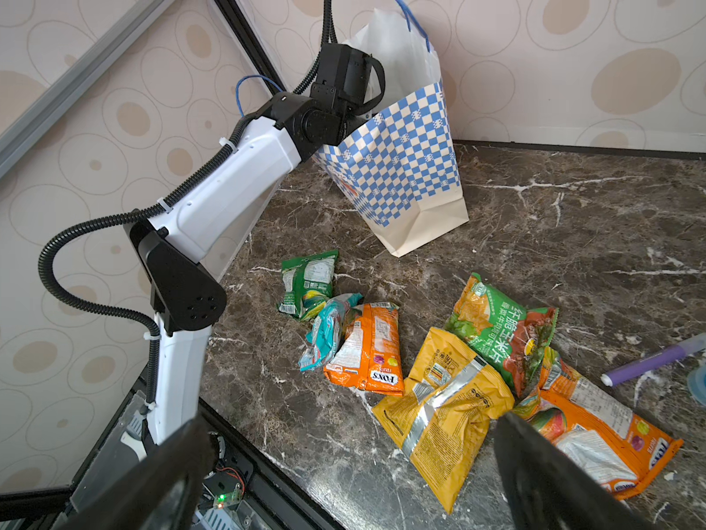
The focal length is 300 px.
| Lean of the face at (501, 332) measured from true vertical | 82 degrees |
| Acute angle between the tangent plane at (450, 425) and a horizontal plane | 17 degrees |
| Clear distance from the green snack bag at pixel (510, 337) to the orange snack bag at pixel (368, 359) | 7.7 cm |
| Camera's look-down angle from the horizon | 54 degrees |
